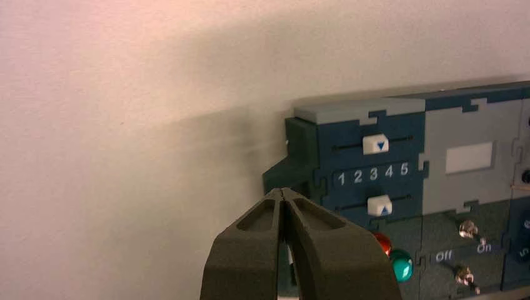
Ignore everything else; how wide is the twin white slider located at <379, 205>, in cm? 2.0 cm.
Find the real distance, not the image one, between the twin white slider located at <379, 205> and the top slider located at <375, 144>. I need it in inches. 2.1 in.
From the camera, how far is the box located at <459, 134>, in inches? 9.6 in.
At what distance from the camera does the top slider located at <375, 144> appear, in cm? 21.7 cm.
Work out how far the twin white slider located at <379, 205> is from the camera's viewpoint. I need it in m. 0.230 m.
